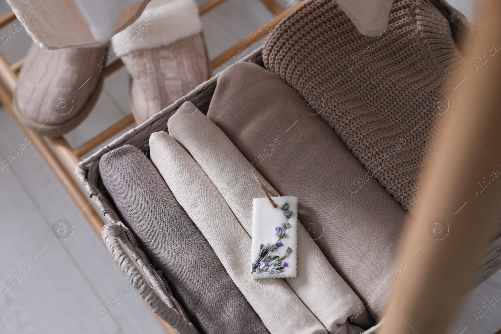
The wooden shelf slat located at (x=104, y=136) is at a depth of 28.4 in.
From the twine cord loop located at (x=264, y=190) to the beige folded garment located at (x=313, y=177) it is 2.1 in.
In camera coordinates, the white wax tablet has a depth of 20.4 in.
